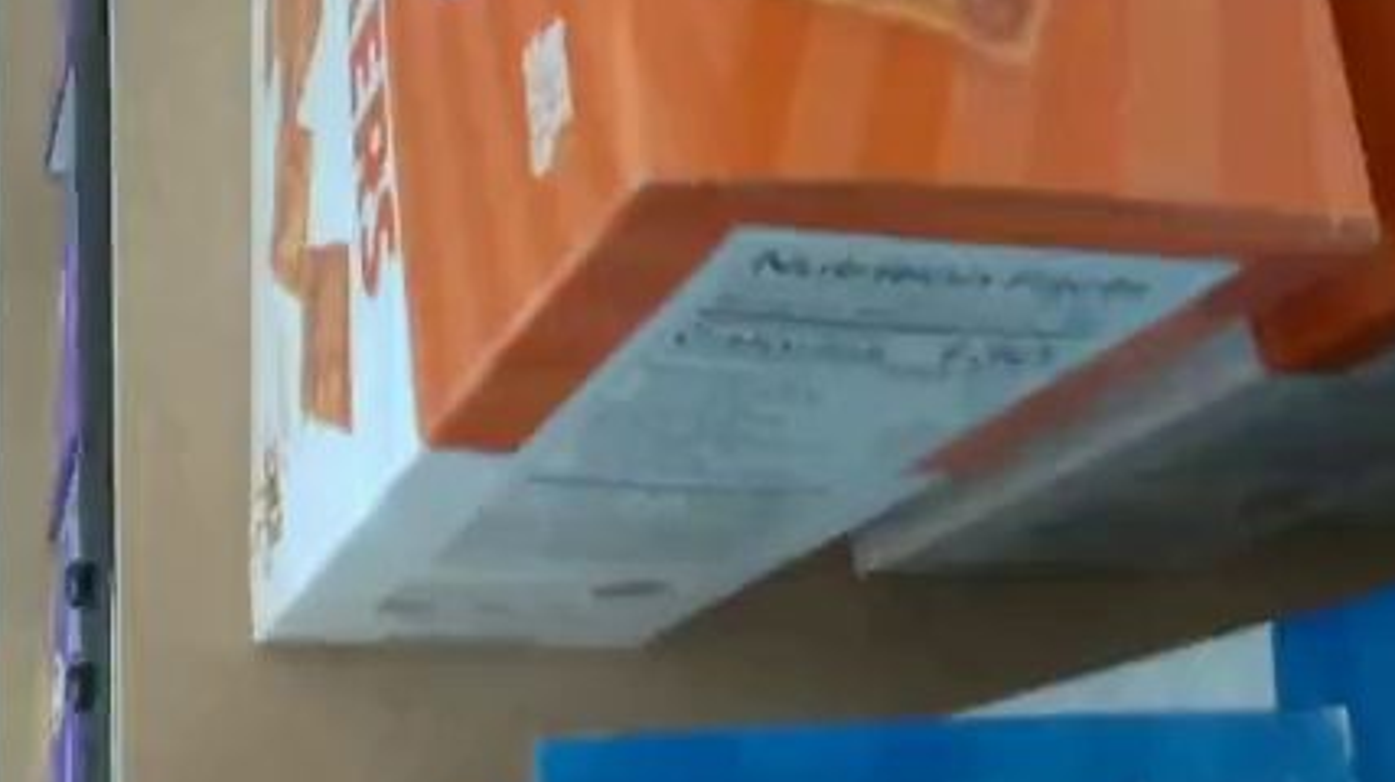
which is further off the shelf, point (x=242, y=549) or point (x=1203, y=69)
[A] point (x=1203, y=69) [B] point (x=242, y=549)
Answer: [A] point (x=1203, y=69)
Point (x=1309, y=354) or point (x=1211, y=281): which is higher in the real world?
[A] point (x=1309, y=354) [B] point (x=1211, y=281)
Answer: [B] point (x=1211, y=281)
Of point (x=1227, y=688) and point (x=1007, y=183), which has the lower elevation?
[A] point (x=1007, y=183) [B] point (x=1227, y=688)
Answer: [B] point (x=1227, y=688)
